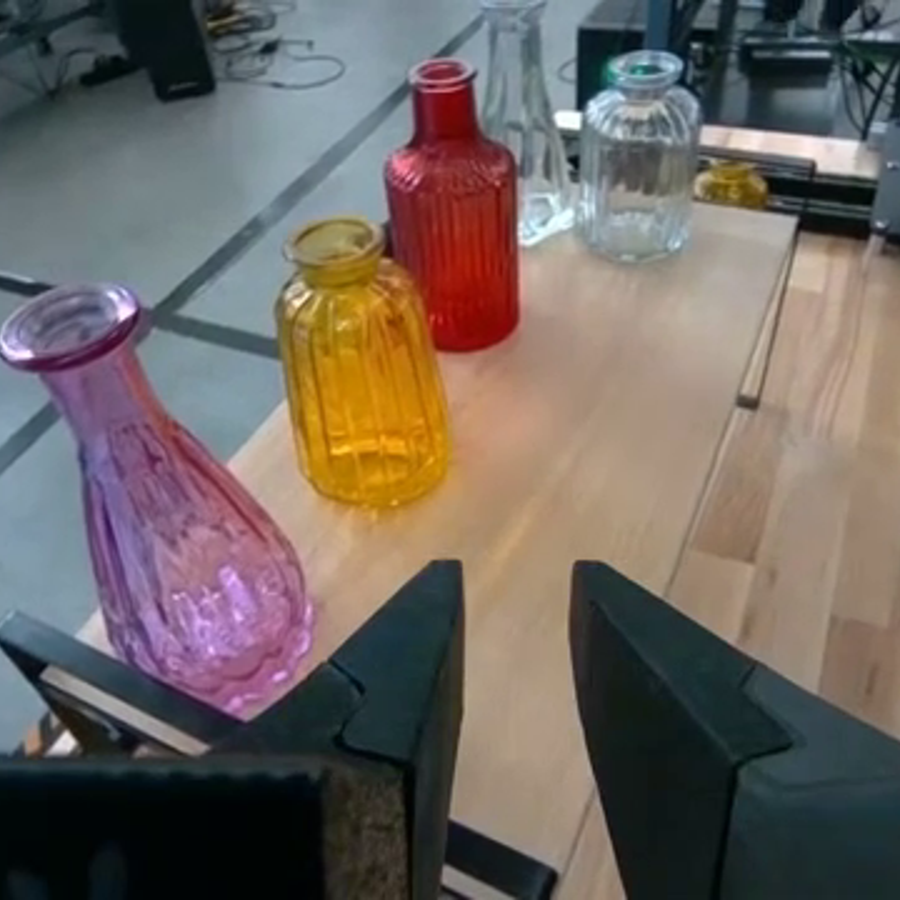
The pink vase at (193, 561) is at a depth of 23.9 cm.
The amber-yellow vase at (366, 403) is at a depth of 30.4 cm.
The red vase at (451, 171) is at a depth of 34.2 cm.
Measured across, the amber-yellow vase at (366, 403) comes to 5.7 cm.
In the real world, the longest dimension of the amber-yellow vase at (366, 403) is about 11.3 cm.
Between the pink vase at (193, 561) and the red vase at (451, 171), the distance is 19.8 cm.
